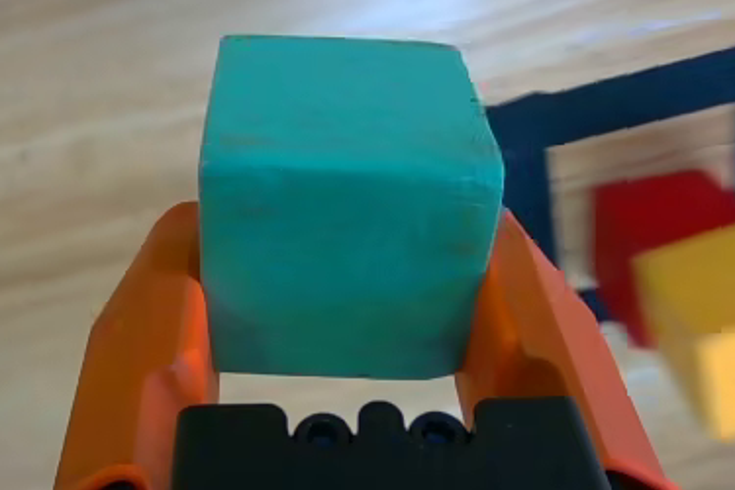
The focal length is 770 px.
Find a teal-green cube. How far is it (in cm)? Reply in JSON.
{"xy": [349, 155], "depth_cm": 10.1}
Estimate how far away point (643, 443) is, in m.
0.088
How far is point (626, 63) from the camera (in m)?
0.243
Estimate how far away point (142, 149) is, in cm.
25.3
